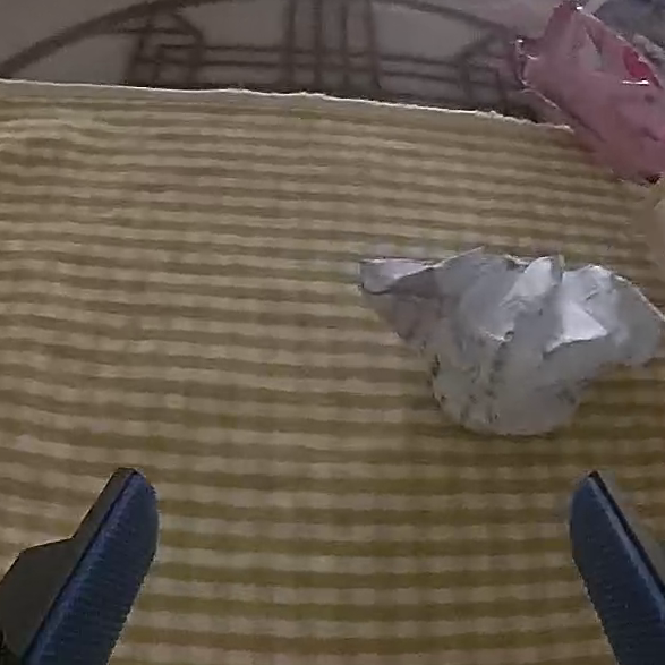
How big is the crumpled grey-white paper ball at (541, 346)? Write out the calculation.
True size ≈ 8.3 cm
Endpoints: (399, 338), (657, 353)
Size in the image = √((657 − 399)² + (353 − 338)²) = 258 px
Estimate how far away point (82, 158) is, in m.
0.275
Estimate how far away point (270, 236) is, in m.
0.264
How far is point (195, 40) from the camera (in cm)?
33.3
